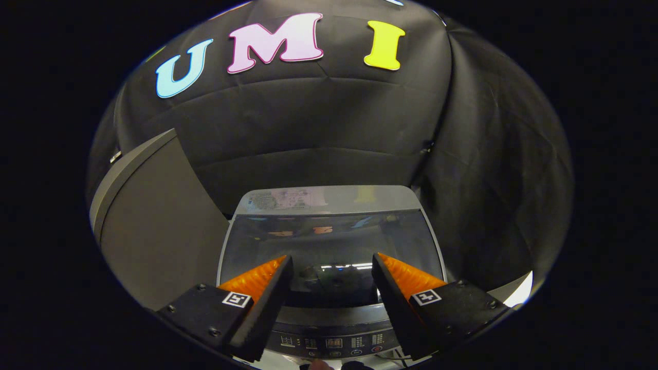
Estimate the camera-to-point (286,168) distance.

59.3 cm

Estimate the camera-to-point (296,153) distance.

55.6 cm

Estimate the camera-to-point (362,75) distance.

38.2 cm

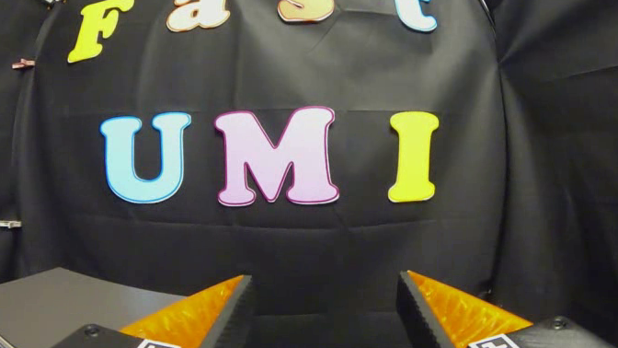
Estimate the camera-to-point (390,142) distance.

80.0 cm

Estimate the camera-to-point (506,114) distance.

80.1 cm

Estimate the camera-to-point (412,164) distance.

80.4 cm

